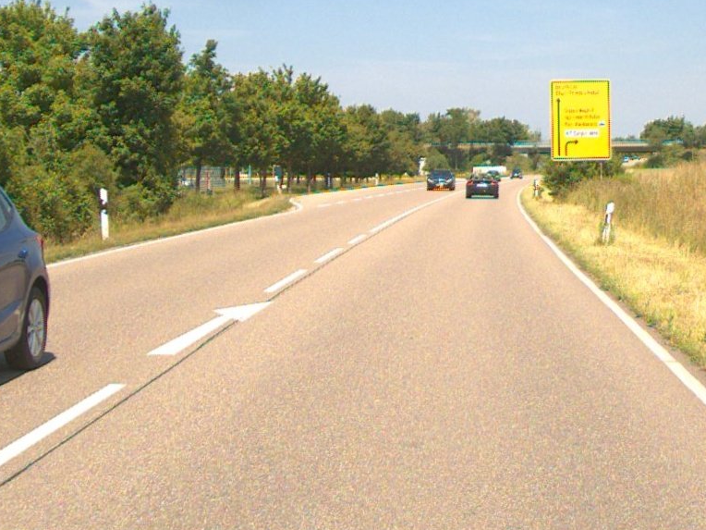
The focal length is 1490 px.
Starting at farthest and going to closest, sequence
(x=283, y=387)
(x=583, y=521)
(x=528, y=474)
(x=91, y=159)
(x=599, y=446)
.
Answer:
(x=91, y=159)
(x=283, y=387)
(x=599, y=446)
(x=528, y=474)
(x=583, y=521)

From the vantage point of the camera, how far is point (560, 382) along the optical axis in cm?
1092

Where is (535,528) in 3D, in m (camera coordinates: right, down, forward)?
(0.79, 1.08, 6.45)

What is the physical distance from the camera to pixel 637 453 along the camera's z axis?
8119 millimetres

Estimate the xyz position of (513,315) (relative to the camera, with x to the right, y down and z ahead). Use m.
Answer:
(1.69, 0.52, 15.71)

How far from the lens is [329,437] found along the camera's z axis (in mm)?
8690

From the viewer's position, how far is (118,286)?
1948 centimetres

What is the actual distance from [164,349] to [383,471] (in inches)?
215

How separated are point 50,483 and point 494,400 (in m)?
3.54

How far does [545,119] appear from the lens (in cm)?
6810

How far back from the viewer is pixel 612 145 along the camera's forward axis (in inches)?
2755

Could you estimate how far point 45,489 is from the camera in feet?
24.0

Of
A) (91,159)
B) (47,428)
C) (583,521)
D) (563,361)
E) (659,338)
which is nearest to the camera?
(583,521)

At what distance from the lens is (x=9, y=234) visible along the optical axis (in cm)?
1080

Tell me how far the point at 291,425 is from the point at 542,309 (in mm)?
7925

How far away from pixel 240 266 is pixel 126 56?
1965cm

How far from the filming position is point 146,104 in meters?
41.9

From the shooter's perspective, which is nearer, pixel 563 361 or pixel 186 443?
pixel 186 443

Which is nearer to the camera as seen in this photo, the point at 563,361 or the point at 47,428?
the point at 47,428

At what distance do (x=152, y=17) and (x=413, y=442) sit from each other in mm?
36127

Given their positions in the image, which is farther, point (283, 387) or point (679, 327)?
point (679, 327)

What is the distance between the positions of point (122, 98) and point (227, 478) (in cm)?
3550

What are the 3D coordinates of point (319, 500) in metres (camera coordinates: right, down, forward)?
(-0.15, 1.04, 7.01)
